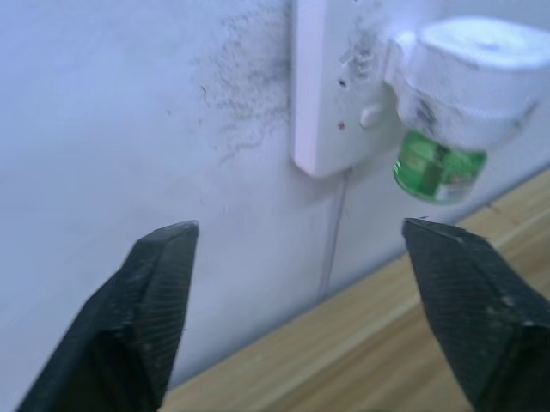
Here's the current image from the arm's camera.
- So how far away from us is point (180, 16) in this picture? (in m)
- Around 0.145 m.
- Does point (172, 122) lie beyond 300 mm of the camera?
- No.
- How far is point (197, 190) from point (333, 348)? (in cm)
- Around 21.4 cm.
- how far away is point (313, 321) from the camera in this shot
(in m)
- Around 0.340 m.
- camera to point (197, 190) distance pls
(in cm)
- Around 20.3 cm.
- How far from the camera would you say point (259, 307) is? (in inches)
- Around 13.3 in.
